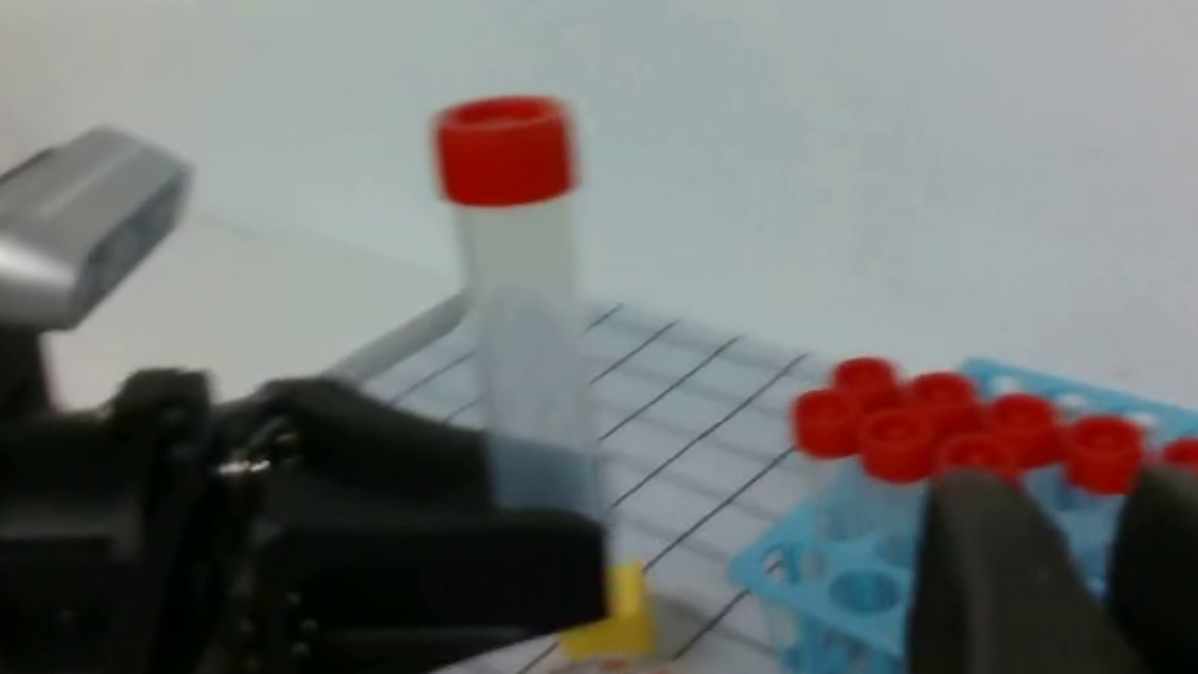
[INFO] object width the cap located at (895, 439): 0.026m
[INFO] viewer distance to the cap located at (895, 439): 0.532m
